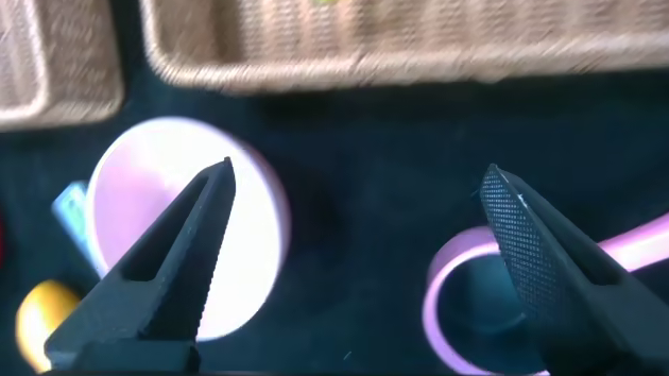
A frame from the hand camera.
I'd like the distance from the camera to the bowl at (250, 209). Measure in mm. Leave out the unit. 283
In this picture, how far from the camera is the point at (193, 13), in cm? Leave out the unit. 24.4
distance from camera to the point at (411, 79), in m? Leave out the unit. 0.245
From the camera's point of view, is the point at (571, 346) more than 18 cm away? no
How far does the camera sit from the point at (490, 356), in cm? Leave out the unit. 22.8
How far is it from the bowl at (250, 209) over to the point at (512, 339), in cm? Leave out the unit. 22.1
